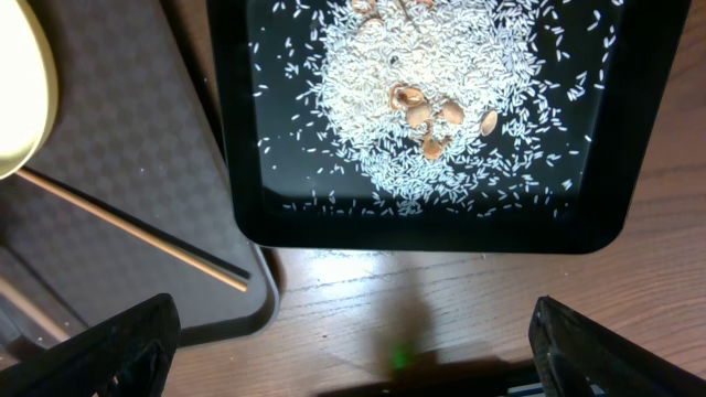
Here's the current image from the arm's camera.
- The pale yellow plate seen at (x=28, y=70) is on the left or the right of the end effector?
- Left, as far as I can tell.
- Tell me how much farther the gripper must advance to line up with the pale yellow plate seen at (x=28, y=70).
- Looks like 20.8 cm.
